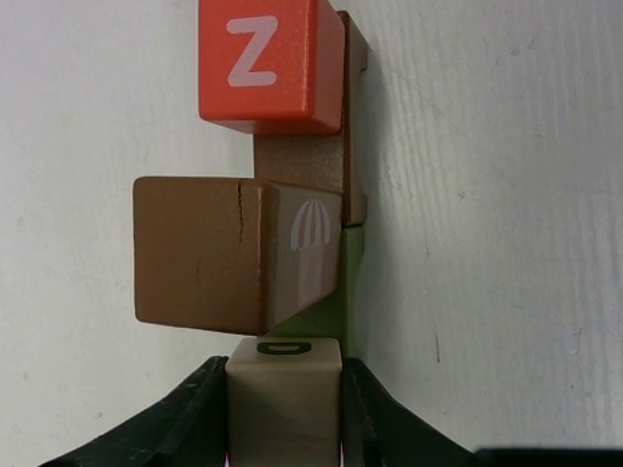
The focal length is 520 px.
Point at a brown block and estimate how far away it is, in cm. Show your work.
Location: (234, 253)
Endpoints: (234, 332), (237, 179)
Span in pixels = √((237 - 234)² + (332 - 179)²) = 153 px
Physical span ≈ 2.9 cm
Depth = focal length · physical span / span in pixels = 520 · 2.9 / 153 = 9.9 cm
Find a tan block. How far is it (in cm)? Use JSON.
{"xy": [281, 379], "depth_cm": 12.9}
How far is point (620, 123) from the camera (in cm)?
16.1
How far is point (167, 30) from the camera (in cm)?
19.5
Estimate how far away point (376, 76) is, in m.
0.18
